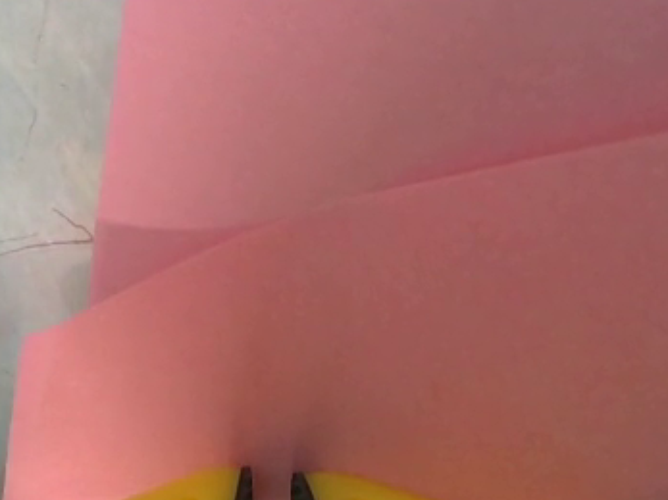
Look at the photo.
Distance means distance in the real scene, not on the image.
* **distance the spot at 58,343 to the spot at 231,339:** 3.5 centimetres
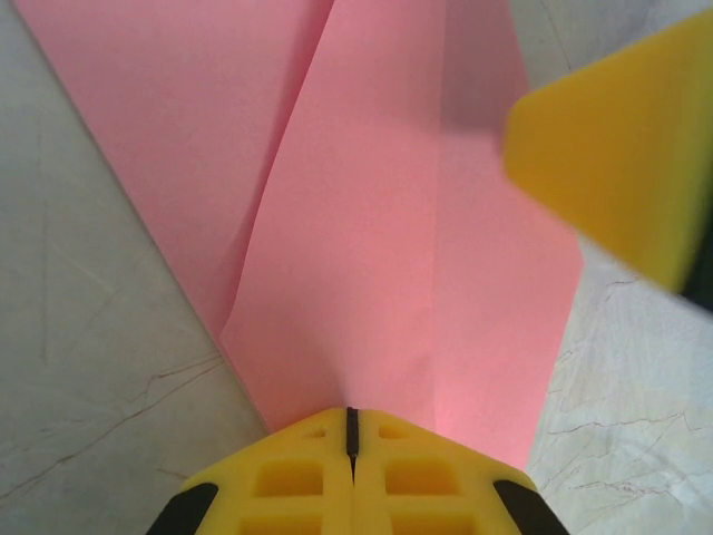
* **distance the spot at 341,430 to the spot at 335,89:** 6.3 centimetres
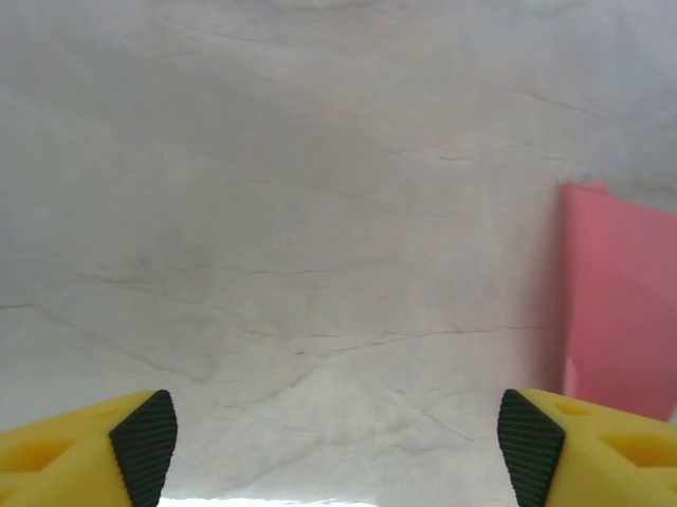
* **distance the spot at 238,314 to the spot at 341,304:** 4.2 centimetres
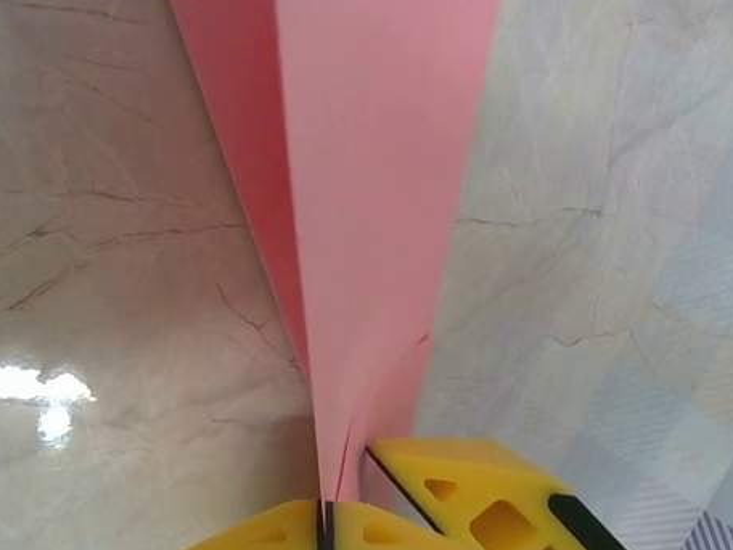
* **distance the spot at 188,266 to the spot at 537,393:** 16.3 centimetres
